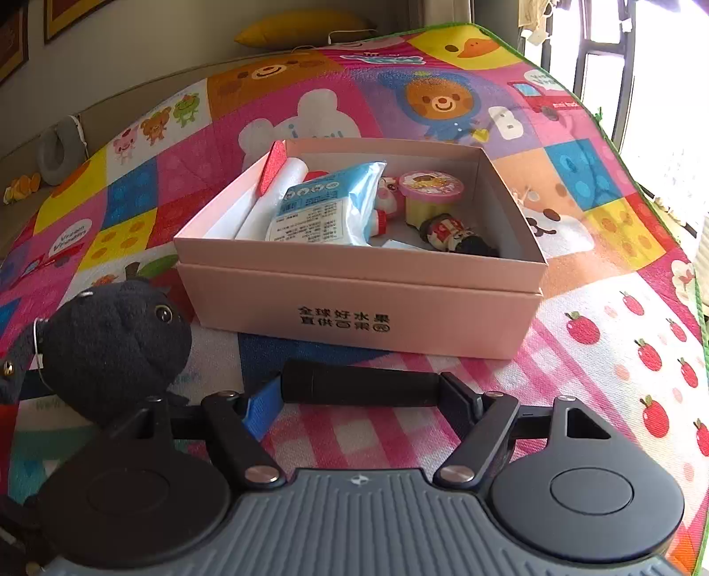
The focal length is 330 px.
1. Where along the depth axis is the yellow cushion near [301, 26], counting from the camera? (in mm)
715 mm
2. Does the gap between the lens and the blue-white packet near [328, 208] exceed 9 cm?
yes
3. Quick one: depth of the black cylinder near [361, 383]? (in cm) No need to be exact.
13 cm
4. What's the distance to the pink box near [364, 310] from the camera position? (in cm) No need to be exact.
17 cm
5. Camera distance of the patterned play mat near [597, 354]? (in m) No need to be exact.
0.18 m
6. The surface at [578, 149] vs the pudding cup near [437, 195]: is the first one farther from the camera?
yes
